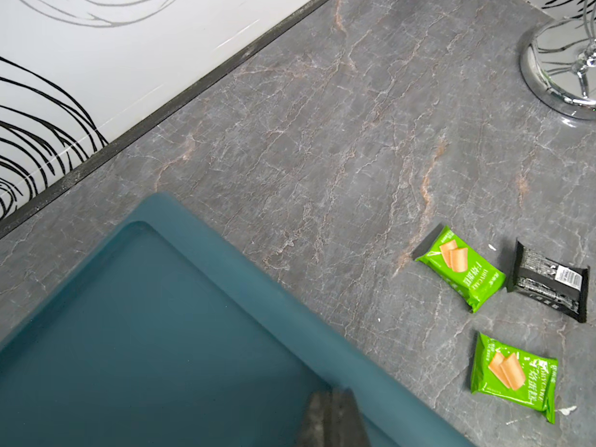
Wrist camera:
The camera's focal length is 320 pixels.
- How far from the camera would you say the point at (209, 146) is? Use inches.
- 16.0 inches
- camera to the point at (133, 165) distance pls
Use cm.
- 40.5 centimeters
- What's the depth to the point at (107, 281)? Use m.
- 0.120 meters
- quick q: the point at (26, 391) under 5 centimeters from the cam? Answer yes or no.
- No
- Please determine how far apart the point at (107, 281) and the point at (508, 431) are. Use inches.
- 13.1 inches
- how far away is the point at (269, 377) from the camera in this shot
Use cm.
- 10.5 centimeters
